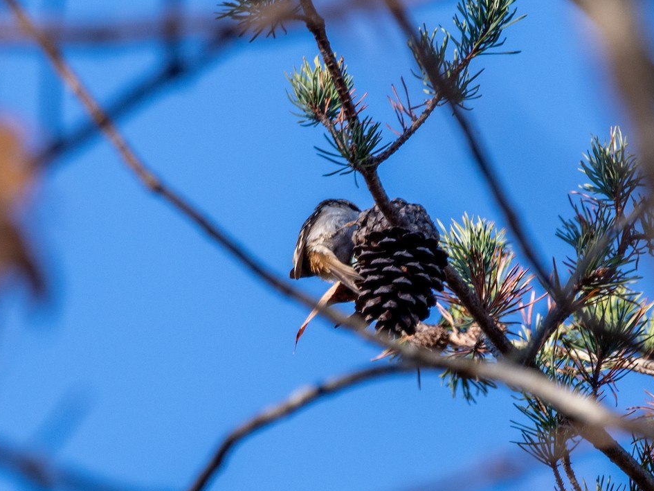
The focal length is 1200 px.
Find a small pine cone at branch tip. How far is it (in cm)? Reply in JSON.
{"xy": [397, 268], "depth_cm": 55.1}
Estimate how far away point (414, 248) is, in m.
0.556
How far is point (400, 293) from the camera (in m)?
0.549
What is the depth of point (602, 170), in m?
0.554
